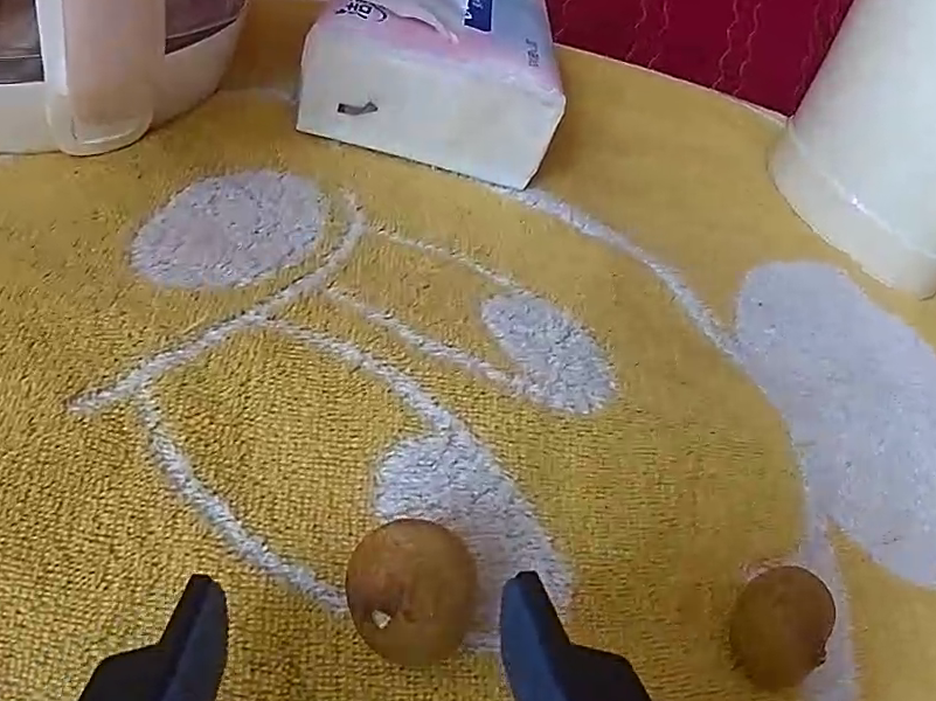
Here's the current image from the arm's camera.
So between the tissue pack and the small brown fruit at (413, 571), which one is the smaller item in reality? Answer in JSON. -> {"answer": "small brown fruit"}
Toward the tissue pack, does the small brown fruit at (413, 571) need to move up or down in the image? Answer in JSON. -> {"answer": "up"}
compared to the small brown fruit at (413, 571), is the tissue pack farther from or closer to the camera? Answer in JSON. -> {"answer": "farther"}
